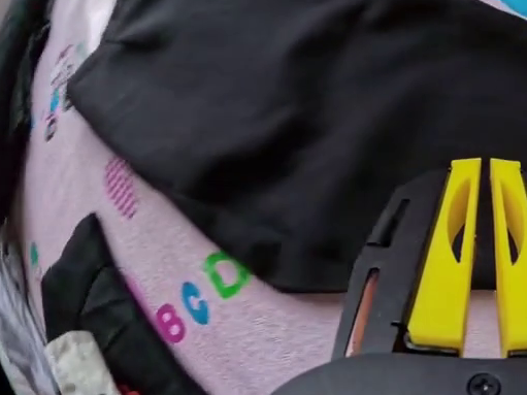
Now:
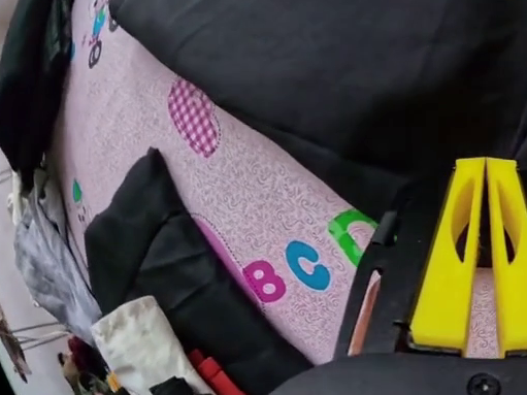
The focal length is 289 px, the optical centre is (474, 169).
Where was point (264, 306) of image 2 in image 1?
[172, 346]
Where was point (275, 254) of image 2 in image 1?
[175, 296]
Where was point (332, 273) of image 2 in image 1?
[209, 307]
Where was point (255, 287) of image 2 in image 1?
[164, 328]
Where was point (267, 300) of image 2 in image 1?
[174, 341]
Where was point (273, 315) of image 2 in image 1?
[180, 354]
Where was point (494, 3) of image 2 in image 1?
[304, 86]
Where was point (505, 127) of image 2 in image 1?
[316, 178]
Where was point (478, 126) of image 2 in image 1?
[294, 179]
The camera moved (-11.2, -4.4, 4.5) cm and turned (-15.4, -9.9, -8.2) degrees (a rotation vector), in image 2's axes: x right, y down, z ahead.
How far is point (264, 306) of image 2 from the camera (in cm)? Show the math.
Match in image 1: (172, 346)
Lens distortion: too large to triangulate
Depth by eye ~ 22.2 cm
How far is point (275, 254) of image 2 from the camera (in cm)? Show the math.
Match in image 1: (175, 296)
Lens distortion: too large to triangulate
Depth by eye ~ 21.2 cm
